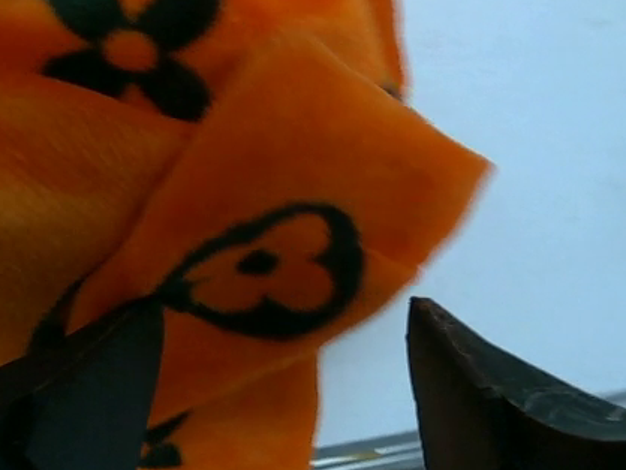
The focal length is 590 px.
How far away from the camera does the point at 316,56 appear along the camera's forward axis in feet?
0.436

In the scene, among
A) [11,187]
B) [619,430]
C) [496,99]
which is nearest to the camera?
[619,430]

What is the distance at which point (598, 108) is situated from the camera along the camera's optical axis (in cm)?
26.9

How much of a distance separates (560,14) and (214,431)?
219 millimetres

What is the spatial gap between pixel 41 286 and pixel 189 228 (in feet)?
0.126

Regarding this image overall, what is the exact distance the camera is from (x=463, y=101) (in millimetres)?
252

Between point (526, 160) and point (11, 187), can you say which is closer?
point (11, 187)

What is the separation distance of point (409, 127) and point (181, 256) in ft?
0.206

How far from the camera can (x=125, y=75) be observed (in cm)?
13.5

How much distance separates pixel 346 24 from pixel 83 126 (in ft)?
0.224

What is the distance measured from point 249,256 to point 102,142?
4.4 cm

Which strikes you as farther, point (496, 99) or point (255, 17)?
point (496, 99)

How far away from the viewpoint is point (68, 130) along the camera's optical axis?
13.1 cm

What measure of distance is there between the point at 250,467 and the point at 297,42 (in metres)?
0.177

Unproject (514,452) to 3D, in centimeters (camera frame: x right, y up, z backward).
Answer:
(2.4, -2.6, -7.0)

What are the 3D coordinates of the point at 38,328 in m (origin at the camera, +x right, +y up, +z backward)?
(-0.068, -0.023, -0.143)

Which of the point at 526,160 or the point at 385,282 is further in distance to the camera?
the point at 526,160

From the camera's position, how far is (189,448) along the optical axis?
0.726 ft

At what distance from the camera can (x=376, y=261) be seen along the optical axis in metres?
0.154

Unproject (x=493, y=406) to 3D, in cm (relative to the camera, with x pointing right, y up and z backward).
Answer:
(2.5, -2.3, -8.0)

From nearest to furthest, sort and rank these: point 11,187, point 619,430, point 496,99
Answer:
1. point 619,430
2. point 11,187
3. point 496,99

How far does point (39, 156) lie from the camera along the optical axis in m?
0.131

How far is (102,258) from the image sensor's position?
0.143 m
